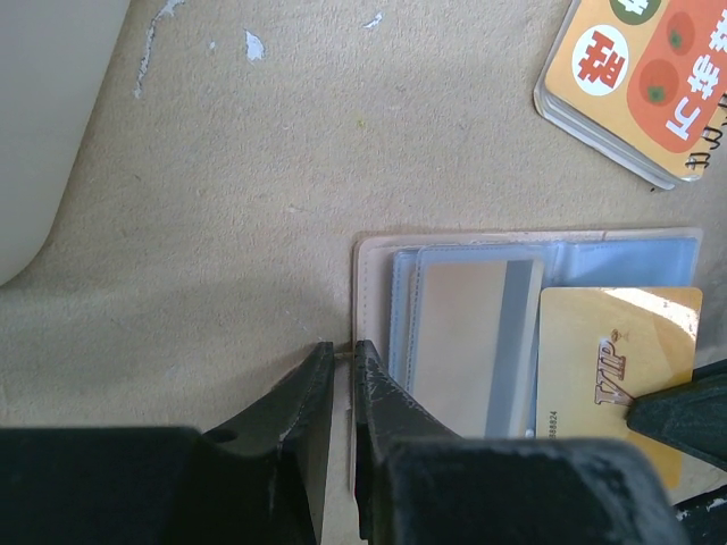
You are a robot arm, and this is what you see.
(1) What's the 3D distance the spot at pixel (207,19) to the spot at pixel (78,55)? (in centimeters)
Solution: 3.3 centimetres
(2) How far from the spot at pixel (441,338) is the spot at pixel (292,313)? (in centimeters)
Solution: 5.5 centimetres
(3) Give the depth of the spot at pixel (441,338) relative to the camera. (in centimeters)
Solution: 16.1 centimetres
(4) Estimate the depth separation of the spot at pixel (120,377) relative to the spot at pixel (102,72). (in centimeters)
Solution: 2.1 centimetres
